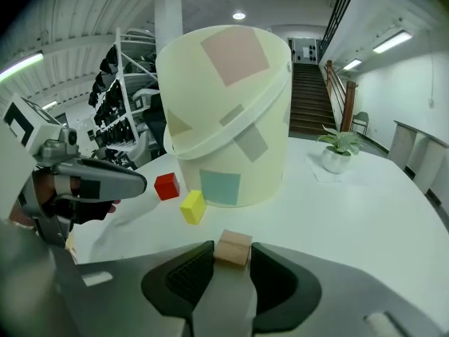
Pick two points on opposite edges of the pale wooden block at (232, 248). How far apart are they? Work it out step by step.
Actual span ≈ 2.7 cm
Endpoints: (229, 262), (237, 232)
Apparent span = √((237 − 229)² + (262 − 232)²) = 31 px
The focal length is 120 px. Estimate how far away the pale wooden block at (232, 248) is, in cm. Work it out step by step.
Distance from the camera = focal length × actual span / apparent span = 120 × 2.7 / 31 = 10.5 cm
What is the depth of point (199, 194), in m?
0.135
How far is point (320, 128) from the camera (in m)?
2.187
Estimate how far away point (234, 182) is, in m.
0.130
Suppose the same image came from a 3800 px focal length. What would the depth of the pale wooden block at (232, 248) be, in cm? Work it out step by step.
Distance from the camera = focal length × actual span / apparent span = 3800 × 2.7 / 31 = 331.0 cm
